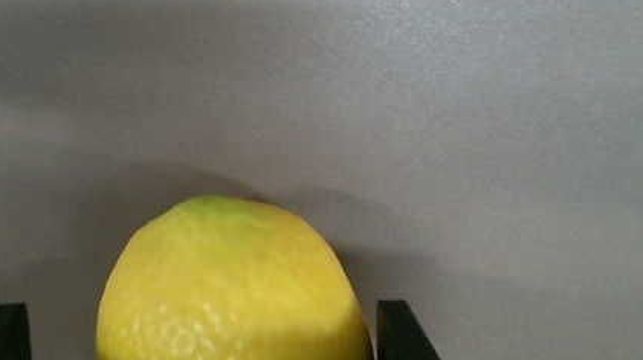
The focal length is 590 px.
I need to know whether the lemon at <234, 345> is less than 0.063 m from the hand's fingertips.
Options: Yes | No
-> Yes
